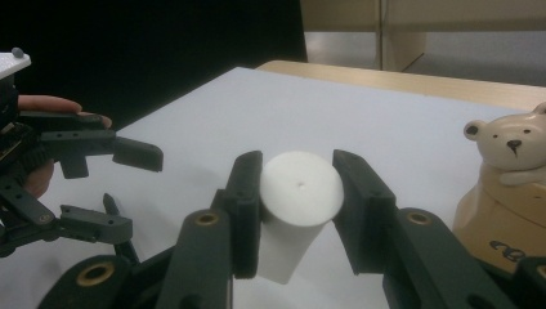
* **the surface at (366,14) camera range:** 155 cm
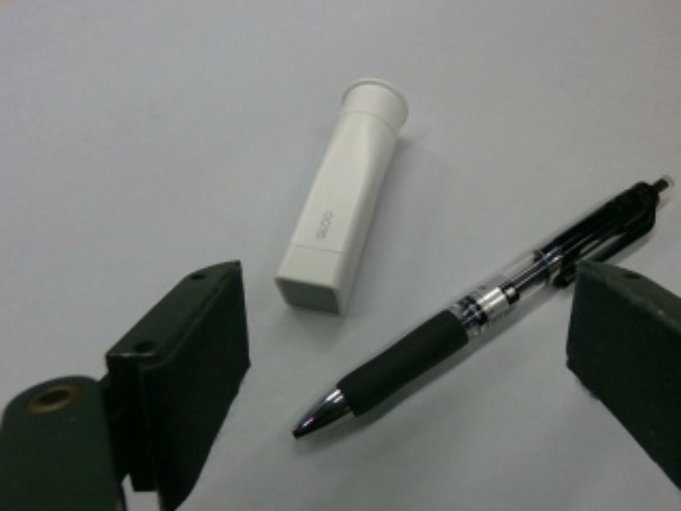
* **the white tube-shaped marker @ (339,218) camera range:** 14 cm
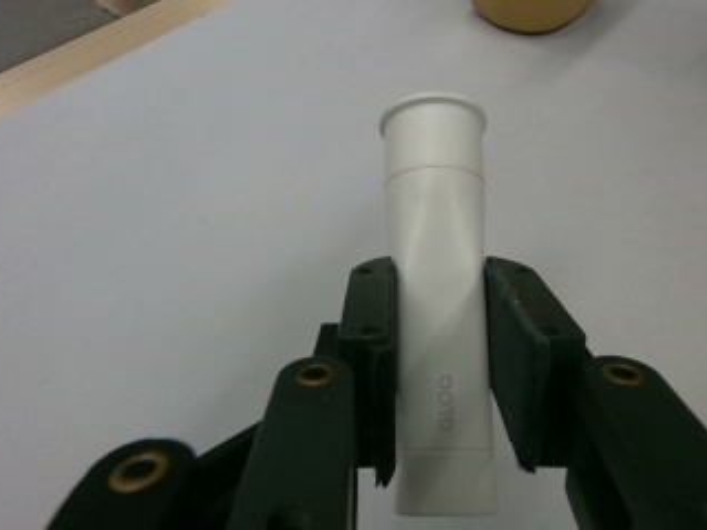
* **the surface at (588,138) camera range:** 22 cm
